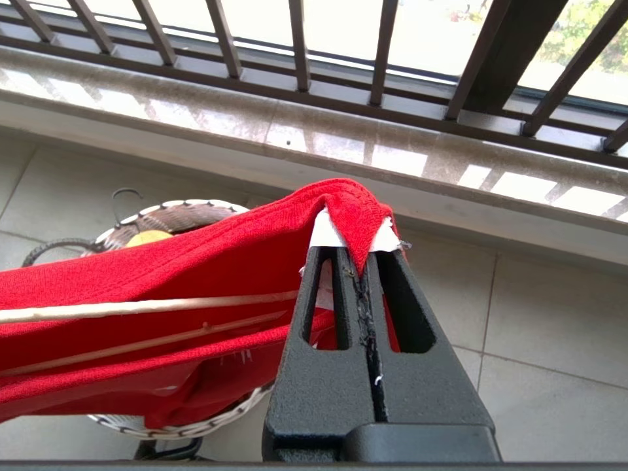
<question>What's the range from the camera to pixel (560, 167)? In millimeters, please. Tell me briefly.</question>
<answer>Close to 696 mm.</answer>
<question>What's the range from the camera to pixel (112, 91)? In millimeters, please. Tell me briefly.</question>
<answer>It's about 810 mm away.</answer>
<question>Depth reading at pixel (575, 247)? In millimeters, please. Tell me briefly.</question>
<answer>That's 804 mm.</answer>
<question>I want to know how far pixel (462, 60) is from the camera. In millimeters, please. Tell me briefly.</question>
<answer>Depth: 670 mm.</answer>
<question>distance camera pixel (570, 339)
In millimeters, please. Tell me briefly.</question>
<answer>825 mm.</answer>
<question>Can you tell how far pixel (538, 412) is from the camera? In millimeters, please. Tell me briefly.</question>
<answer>Approximately 800 mm.</answer>
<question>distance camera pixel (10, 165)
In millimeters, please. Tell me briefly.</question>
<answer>About 1092 mm.</answer>
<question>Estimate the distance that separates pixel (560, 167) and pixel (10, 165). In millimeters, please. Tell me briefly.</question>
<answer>Around 1263 mm, point to point.</answer>
